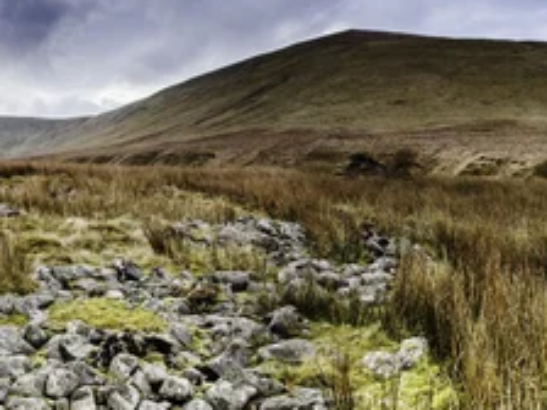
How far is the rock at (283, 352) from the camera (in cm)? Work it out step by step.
Endpoints: (258, 351), (315, 351)
Actual size ≈ 34.7 cm
Apparent size = 315 - 258 = 57 px
Focal length ≈ 630 px
Depth = focal length * actual size / apparent size = 630 * 34.7 / 57 = 383.5 cm
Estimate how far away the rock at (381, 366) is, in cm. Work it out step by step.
Endpoints: (359, 361), (402, 366)
Actual size ≈ 25.3 cm
Apparent size = sqrt((402 - 359)^2 + (366 - 361)^2) = 43 px
Depth = focal length * actual size / apparent size = 630 * 25.3 / 43 = 370.7 cm
